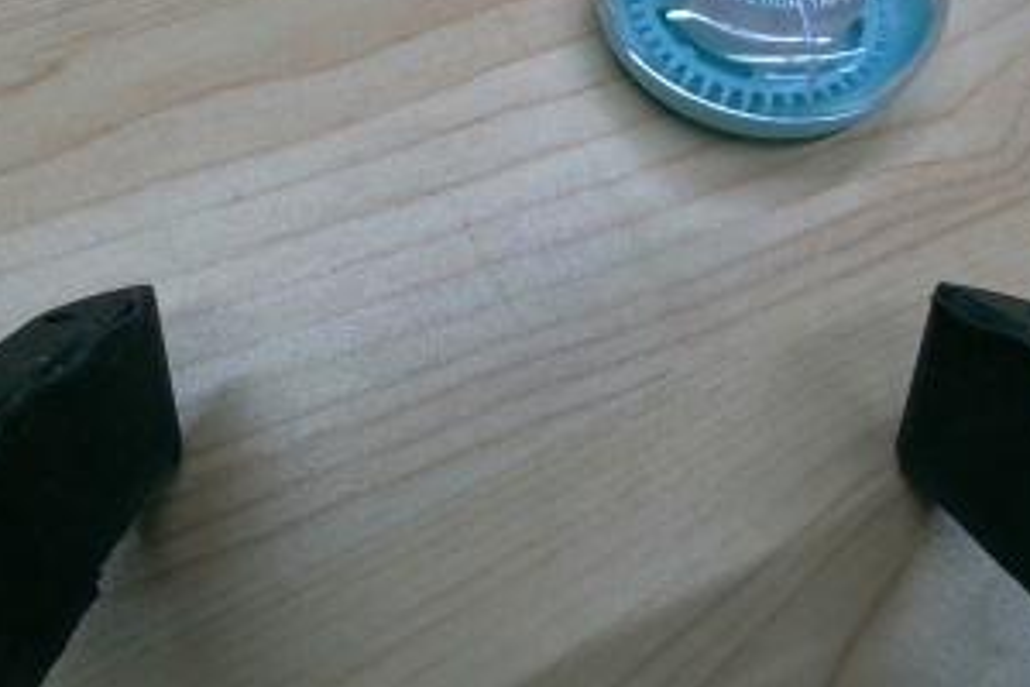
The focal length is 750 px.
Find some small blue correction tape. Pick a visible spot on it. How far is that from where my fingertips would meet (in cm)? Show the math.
Where the fingertips would meet: pixel (520, 301), depth ≈ 10.8 cm
Small blue correction tape: pixel (774, 15), depth ≈ 10.6 cm
Forward = object depth − fingertip depth = 10.6 − 10.8 = -0.2 cm
Right of the fingertips ≈ 3.6 cm
Down from the fingertips ≈ -4.1 cm
Distance = √(forward² + right² + down²) = √((-0.2)² + 3.6² + (-4.1)²) = 5.5 cm
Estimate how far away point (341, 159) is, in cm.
11.1
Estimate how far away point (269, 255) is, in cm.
10.5
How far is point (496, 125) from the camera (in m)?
0.114
